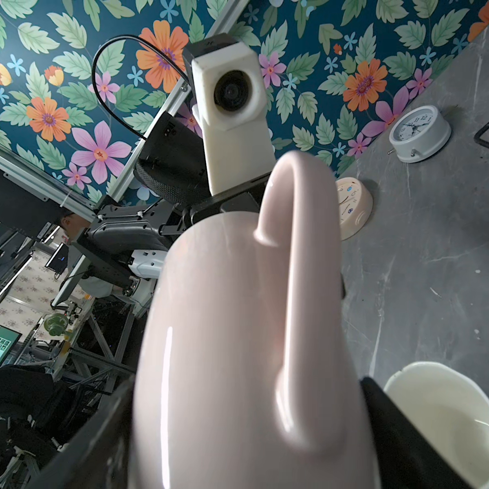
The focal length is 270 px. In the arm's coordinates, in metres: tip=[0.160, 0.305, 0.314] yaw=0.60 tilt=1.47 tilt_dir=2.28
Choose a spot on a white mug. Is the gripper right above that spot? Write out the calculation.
White mug: pixel (440, 399)
Where the gripper would land: (241, 391)
Offset right in the picture ≈ 0.000 m
Offset up in the picture ≈ 0.073 m (as if seen from straight overhead; perspective puts the point's pixel below the landing spot)
Picture right, in the arm's axes = (cos(yaw), sin(yaw)) = (cos(0.60), sin(0.60)) = (0.825, 0.565)
Picture up, in the arm's axes = (-sin(yaw), cos(yaw)) = (-0.565, 0.825)
Move = offset right * picture right + offset up * picture up = 0.000 * (0.825, 0.565) + 0.073 * (-0.565, 0.825) = (-0.041, 0.060) m
Goal = tip + move = (0.160, 0.305) + (-0.041, 0.060) = (0.119, 0.365) m
Length of the move = sqrt((-0.041)^2 + 0.060^2) = 0.073 m
Lined up (within 0.02 m)? 0.073 >= 0.02, so no
